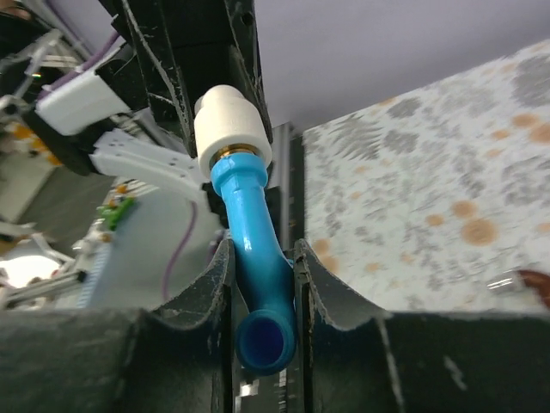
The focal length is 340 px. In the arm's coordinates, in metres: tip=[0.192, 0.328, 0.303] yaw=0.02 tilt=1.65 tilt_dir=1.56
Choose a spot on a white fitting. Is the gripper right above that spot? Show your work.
White fitting: at (228, 120)
Going straight down, the gripper lands at: (268, 247)
Error right in the image ≈ -0.005 m
Error up in the image ≈ 0.053 m
Image right, in the arm's axes = (cos(yaw), sin(yaw)) = (cos(0.02), sin(0.02)) = (1.000, 0.020)
Image up, in the arm's axes = (-sin(yaw), cos(yaw)) = (-0.020, 1.000)
Move = error right × image right + error up × image up = -0.005 × (1.000, 0.020) + 0.053 × (-0.020, 1.000) = (-0.006, 0.053) m
Target = tip + move = (0.192, 0.328) + (-0.006, 0.053) = (0.186, 0.381) m
Length of the move = √((-0.006)² + 0.053²) = 0.053 m
Lined up (within 0.02 m)? 0.053 ≥ 0.02, so no
